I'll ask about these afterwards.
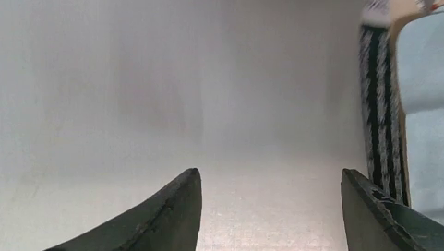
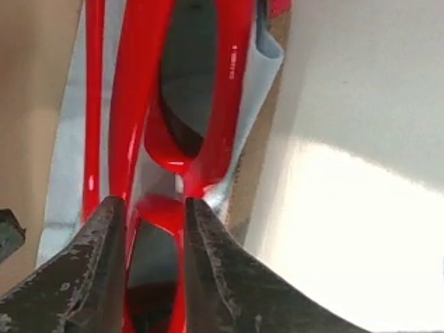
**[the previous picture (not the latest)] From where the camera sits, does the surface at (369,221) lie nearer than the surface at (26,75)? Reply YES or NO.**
YES.

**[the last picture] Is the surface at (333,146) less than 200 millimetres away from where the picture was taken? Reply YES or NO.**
YES.

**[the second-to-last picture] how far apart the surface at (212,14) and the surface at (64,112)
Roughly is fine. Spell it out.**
Seventy millimetres.

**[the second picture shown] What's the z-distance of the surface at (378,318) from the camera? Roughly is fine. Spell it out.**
One hundred seventy-four millimetres.

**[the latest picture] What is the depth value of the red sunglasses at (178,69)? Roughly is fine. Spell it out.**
One hundred fifty-seven millimetres.

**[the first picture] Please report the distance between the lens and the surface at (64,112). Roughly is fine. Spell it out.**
One hundred sixty-five millimetres.

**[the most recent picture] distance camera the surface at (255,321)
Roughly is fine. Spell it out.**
Seventy-eight millimetres.

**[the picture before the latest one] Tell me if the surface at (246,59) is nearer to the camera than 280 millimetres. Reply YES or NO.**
YES.

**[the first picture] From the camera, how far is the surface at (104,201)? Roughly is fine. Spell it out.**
One hundred seventy-two millimetres.

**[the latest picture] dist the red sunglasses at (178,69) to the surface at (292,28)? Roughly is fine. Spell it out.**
Thirty-one millimetres.

